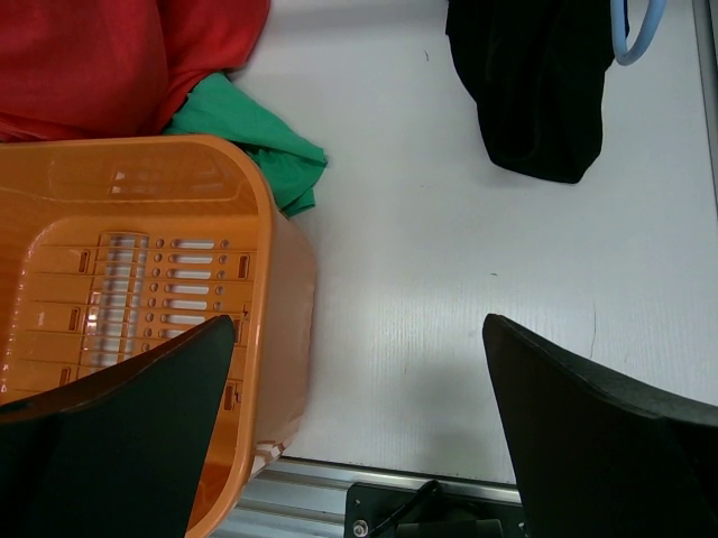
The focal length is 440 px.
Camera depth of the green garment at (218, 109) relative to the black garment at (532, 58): farther.
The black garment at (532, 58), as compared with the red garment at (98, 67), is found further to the right in the image.
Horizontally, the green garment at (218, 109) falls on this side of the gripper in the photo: left
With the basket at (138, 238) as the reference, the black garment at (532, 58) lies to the right in the picture.
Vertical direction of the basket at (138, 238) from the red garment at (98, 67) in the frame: down
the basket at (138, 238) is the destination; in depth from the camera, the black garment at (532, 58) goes farther
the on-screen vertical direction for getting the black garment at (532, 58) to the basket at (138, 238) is down
